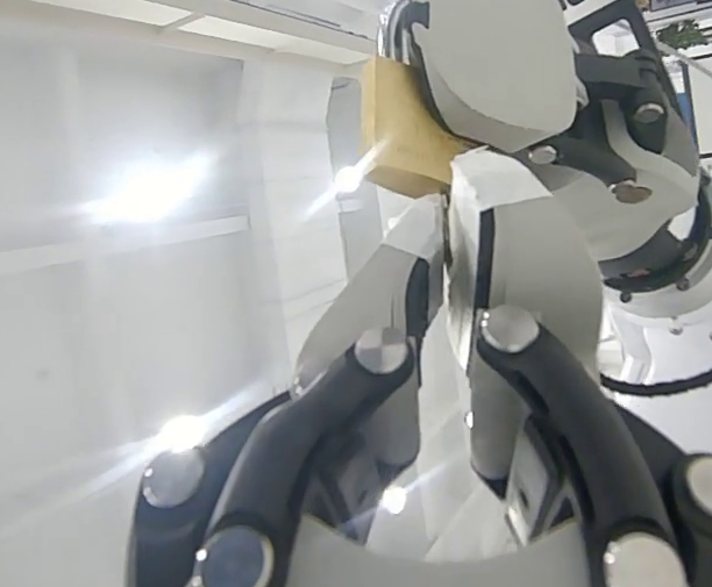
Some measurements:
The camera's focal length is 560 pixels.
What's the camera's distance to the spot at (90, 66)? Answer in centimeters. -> 297.3cm
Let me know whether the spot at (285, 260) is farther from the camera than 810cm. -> no
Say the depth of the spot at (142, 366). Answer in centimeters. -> 329.5cm
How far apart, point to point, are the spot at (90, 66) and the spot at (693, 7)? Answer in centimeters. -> 505.9cm
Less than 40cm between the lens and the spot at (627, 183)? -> yes
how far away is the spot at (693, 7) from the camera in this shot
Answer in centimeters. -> 449.9cm
